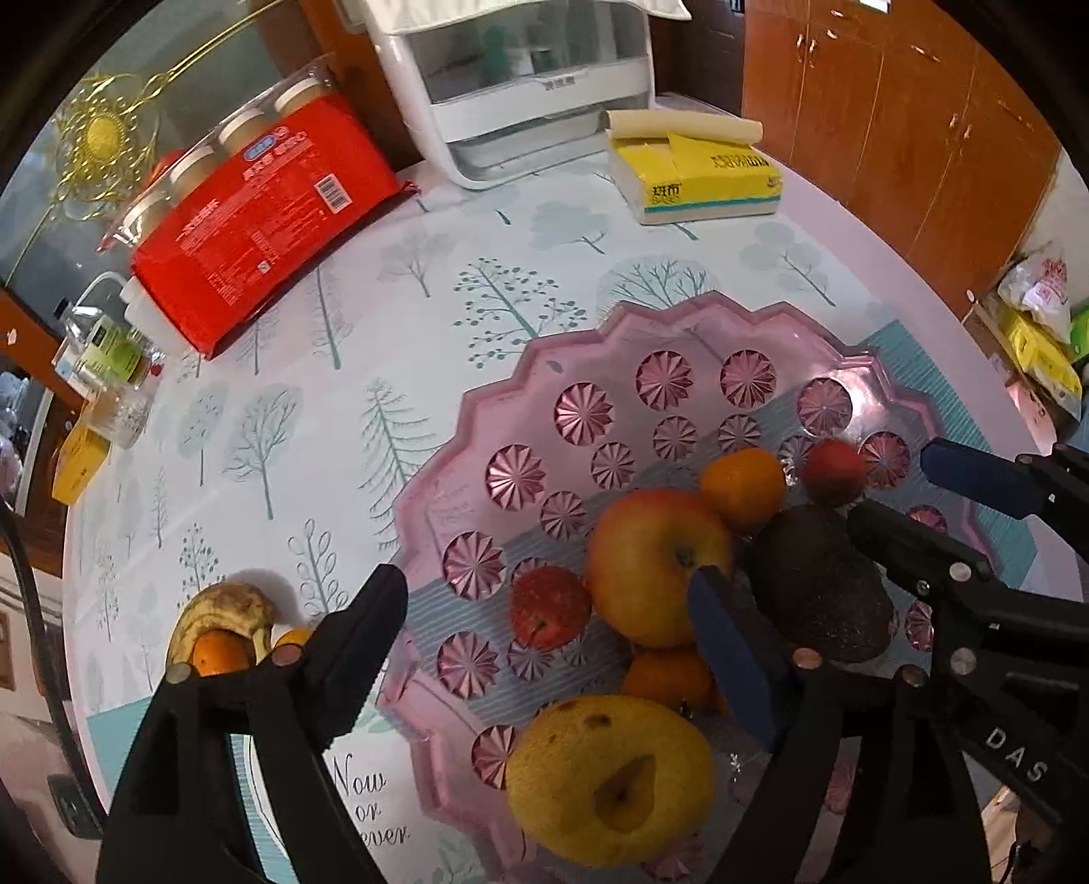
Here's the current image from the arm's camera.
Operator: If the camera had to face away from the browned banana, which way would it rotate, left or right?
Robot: right
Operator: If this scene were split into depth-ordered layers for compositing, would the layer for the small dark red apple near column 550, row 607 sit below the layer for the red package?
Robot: no
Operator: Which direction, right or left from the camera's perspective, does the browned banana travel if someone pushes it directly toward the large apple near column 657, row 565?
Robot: right
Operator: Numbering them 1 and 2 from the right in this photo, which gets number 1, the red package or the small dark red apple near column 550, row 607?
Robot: the small dark red apple
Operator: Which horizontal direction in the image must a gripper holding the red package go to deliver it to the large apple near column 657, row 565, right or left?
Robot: right
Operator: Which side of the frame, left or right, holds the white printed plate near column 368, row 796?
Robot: left
